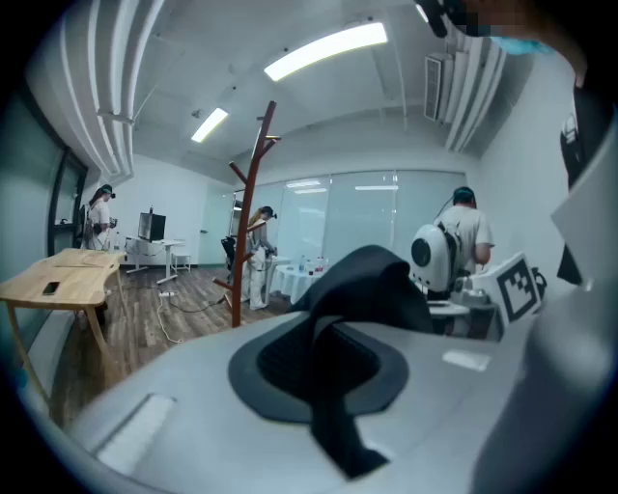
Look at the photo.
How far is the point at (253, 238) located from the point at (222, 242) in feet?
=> approximately 4.6 ft
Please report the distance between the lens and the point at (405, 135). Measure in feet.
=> approximately 6.7 ft
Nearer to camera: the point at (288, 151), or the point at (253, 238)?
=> the point at (253, 238)
